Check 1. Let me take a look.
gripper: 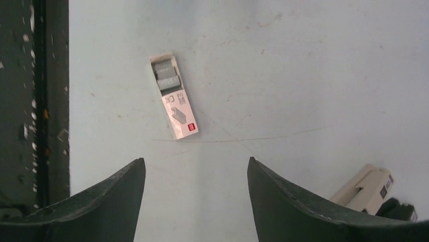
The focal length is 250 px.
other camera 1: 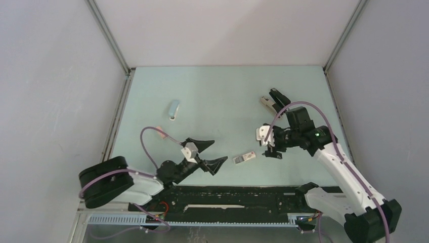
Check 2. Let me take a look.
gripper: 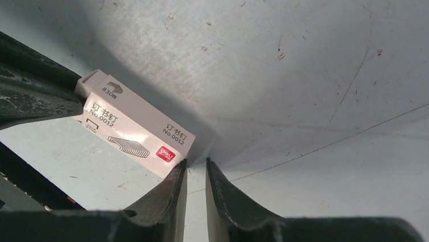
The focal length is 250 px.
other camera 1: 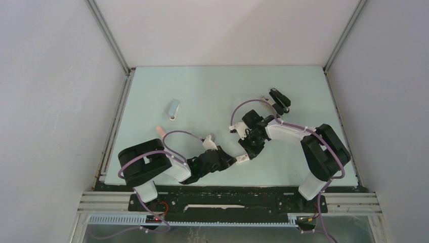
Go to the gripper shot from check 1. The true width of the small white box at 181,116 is 3.0 cm.
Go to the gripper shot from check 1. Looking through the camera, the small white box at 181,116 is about 29.0 cm away.
